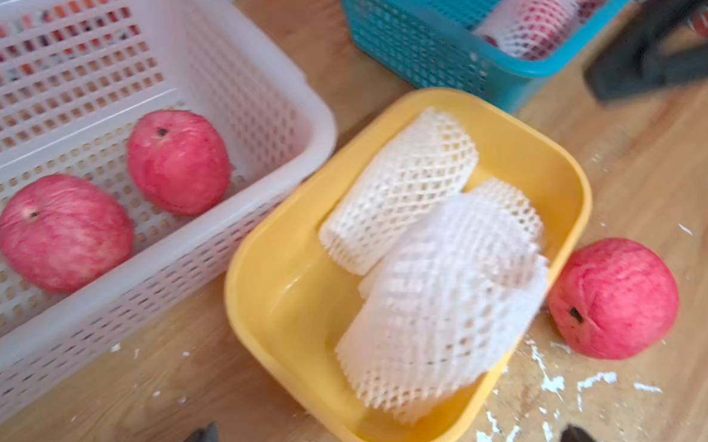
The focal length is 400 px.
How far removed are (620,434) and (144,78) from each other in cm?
47.0

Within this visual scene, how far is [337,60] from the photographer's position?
443 mm

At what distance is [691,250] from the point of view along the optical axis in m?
0.32

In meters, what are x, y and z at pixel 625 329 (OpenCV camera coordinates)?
(0.166, 0.062, 0.230)

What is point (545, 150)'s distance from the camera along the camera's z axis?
295 millimetres

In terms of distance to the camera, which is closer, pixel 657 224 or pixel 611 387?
pixel 611 387

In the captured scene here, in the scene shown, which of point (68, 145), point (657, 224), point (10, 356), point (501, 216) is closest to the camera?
point (10, 356)

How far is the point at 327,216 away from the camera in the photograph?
30.9 centimetres

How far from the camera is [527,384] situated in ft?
0.88

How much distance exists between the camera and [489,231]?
0.24 meters

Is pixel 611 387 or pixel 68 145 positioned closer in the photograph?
pixel 611 387

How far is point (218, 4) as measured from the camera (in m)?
0.31

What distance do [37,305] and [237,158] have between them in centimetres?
17.2

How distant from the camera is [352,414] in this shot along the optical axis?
25.7 cm

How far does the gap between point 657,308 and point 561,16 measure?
0.879 feet

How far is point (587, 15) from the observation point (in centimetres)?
40.5

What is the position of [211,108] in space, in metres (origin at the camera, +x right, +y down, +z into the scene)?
(-0.129, -0.097, 0.381)

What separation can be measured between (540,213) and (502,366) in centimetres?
14.5

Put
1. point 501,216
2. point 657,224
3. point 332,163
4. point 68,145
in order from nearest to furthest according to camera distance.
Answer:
1. point 501,216
2. point 332,163
3. point 657,224
4. point 68,145

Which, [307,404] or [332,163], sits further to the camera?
[332,163]

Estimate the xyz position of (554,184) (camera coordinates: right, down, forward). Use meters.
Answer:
(0.156, -0.026, 0.297)

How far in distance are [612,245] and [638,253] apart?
15mm

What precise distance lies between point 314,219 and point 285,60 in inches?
4.12
